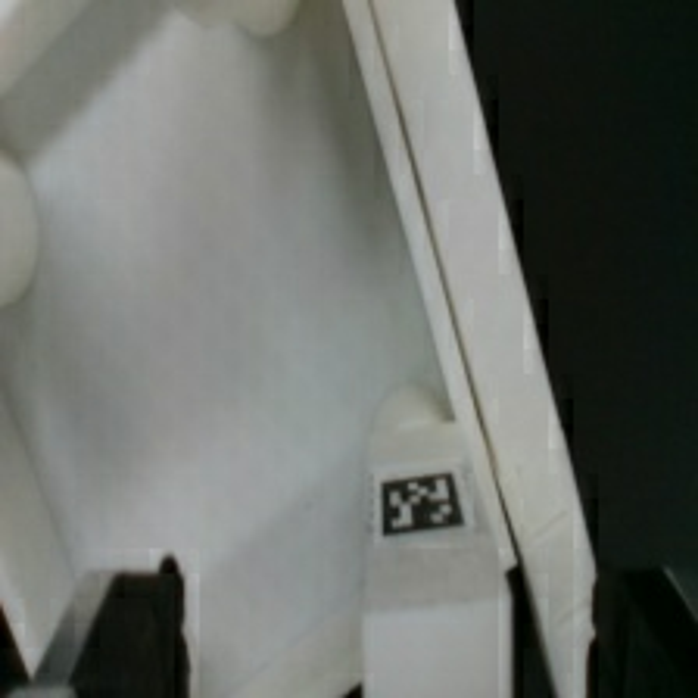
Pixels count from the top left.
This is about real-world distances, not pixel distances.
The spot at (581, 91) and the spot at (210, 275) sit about 14 centimeters from each other.
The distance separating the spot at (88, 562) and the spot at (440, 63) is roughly 17 centimeters.
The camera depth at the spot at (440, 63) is 14 centimeters.
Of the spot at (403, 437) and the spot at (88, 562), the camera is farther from the spot at (88, 562).
